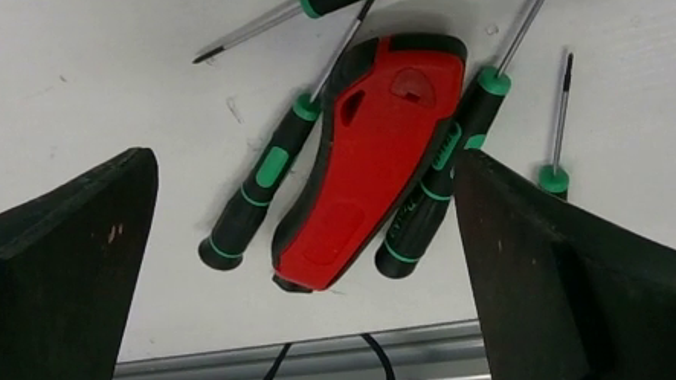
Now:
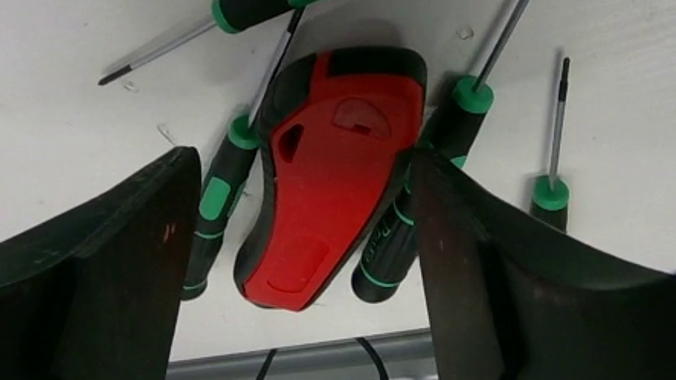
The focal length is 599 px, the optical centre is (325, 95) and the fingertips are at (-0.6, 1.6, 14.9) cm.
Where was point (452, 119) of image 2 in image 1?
[476, 100]
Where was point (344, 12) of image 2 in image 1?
[402, 6]
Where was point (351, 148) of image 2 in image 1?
[400, 115]
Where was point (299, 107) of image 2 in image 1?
[365, 75]
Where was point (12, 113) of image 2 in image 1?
[106, 82]
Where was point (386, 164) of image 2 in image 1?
[427, 131]
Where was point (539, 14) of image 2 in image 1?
[549, 17]
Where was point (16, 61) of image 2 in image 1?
[123, 35]
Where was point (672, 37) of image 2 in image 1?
[654, 42]
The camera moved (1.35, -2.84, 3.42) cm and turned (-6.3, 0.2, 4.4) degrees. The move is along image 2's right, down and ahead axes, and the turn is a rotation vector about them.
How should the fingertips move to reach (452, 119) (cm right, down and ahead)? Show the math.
Match in image 1: (476, 100)
Lens distortion: small
Corrected for the turn = (476, 100) rotated by (6.3, -0.2, -4.4) degrees = (472, 22)
Parallax in y = 22 - 119 = -97 px
Pixels from centre = 22 - 95 = -73 px
Depth = (focal length · move down - pixels from centre · move ahead) / parallax = (599 · (-2.84) - (-73) · 3.42) / (-97) = (-1701.16 - (-249.66)) / (-97) = -1451.5 / (-97) = 15.0 cm
Right of the camera = (x - centre x) · depth / focal length = (452 - 325) · 15.0 / 599 = 3.2 cm
Down from the camera = (y - centre y) · depth / focal length = (119 - 95) · 15.0 / 599 = 0.6 cm
From the fingertips = (right, down, depth) - fingertips = (3.2, 0.6, 15.0) - (-0.6, 1.6, 14.9) = (3.8, -1.0, 0.1) cm
Between the fingers? maybe
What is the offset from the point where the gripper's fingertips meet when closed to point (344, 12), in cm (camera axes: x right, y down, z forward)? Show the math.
Match in image 1: (402, 6)
Lens distortion: small
Corrected for the turn = (402, 6) rotated by (6.3, -0.2, -4.4) degrees = (392, -68)
Parallax in y = -68 - 12 = -80 px
Pixels from centre = -68 - 95 = -163 px
Depth = (focal length · move down - pixels from centre · move ahead) / parallax = (599 · (-2.84) - (-163) · 3.42) / (-80) = (-1701.16 - (-557.46)) / (-80) = -1143.7 / (-80) = 14.3 cm
Right of the camera = (x - centre x) · depth / focal length = (344 - 325) · 14.3 / 599 = 0.5 cm
Down from the camera = (y - centre y) · depth / focal length = (12 - 95) · 14.3 / 599 = -2.0 cm
From the fingertips = (right, down, depth) - fingertips = (0.5, -2.0, 14.3) - (-0.6, 1.6, 14.9) = (1.1, -3.6, -0.6) cm
Between the fingers? no
